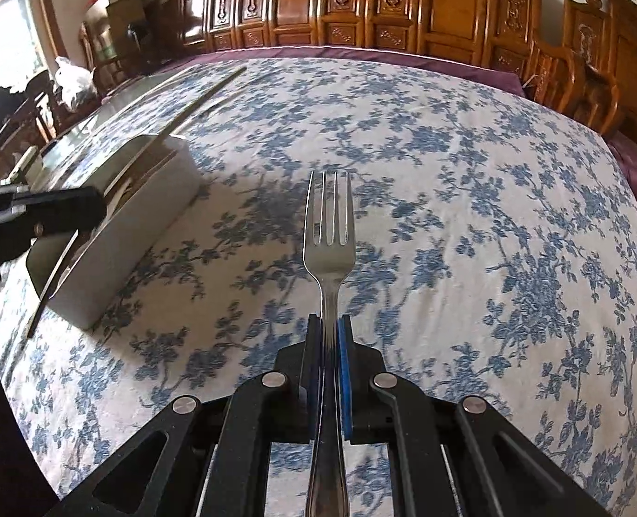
Would you say the spot at <401, 333> sits under 0.09 m away from the camera?
Answer:
no
Of the spot at <494, 35> and the spot at <386, 45>, which has the smaller depth?
Answer:
the spot at <494, 35>
Say whether the spot at <499, 286> is located less than 0.1 m from the camera that shot this.
Answer:
no
